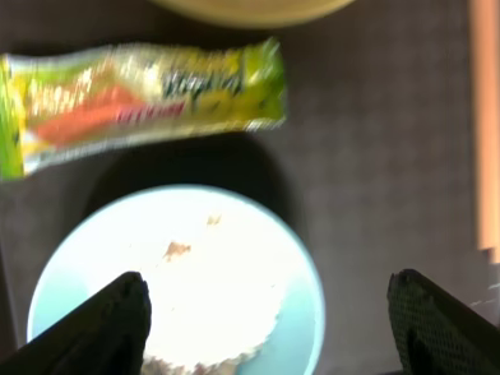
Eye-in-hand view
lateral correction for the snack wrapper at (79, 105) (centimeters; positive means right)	-8.6
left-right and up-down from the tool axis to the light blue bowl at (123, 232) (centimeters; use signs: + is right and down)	-6.8, 5.3
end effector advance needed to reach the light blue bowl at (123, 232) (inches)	3.5
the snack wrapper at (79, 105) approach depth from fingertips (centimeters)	11.1
